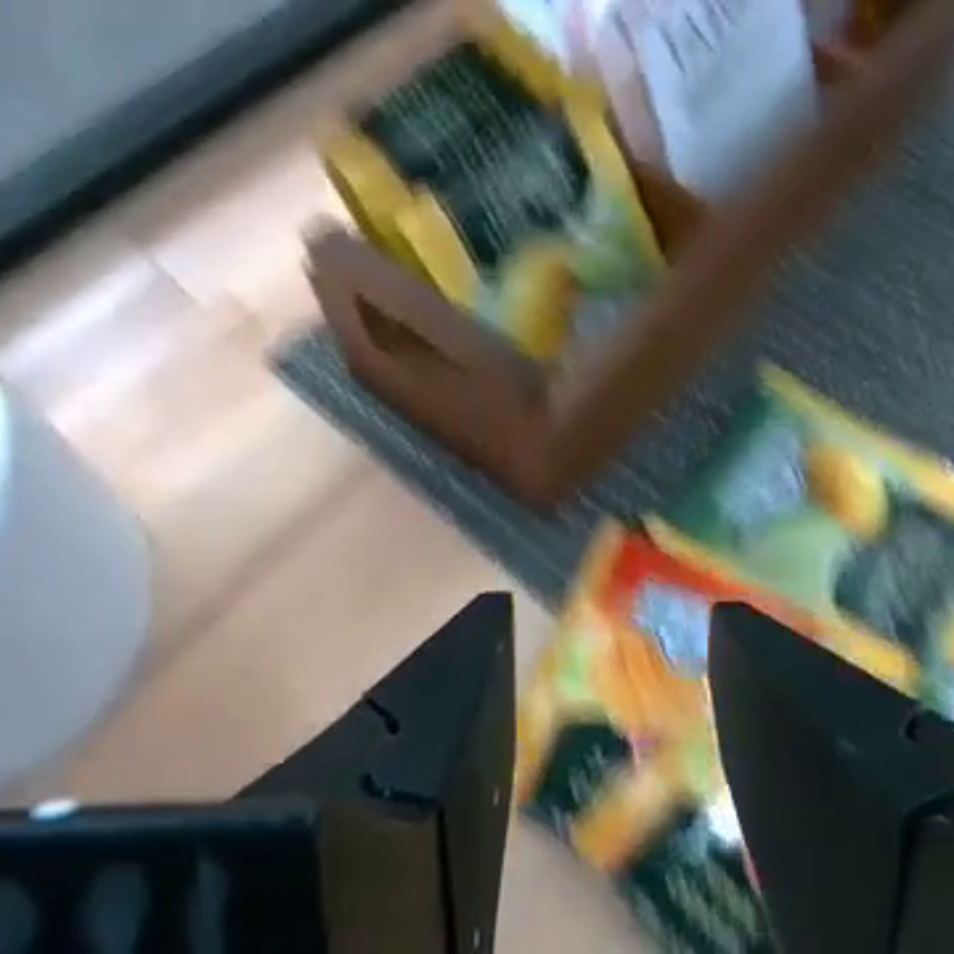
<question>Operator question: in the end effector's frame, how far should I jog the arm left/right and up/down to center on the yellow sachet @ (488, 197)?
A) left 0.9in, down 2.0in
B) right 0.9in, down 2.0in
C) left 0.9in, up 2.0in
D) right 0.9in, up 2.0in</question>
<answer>C</answer>
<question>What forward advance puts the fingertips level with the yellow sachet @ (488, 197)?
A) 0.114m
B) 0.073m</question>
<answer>A</answer>
